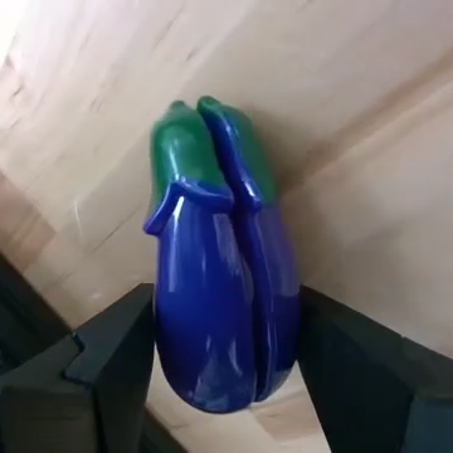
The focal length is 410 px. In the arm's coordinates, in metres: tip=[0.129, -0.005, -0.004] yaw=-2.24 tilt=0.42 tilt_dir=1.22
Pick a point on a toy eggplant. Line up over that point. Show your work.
Toy eggplant: pixel (222, 283)
Going straight down, the gripper lands at: (224, 301)
Offset right in the picture ≈ 0.007 m
Offset up in the picture ≈ 0.022 m
Picture right, in the arm's axes = (cos(yaw), sin(yaw)) = (cos(-2.24), sin(-2.24)) = (-0.620, -0.784)
Picture up, in the arm's axes = (-sin(yaw), cos(yaw)) = (0.784, -0.620)
Move = offset right * picture right + offset up * picture up = 0.007 * (-0.620, -0.784) + 0.022 * (0.784, -0.620) = (0.013, -0.019) m
New position = tip + move = (0.129, -0.005) + (0.013, -0.019) = (0.142, -0.024) m
Length of the move = sqrt(0.013^2 + (-0.019)^2) = 0.023 m
Lined up to begin with (within 0.02 m)? 0.023 >= 0.02, so no
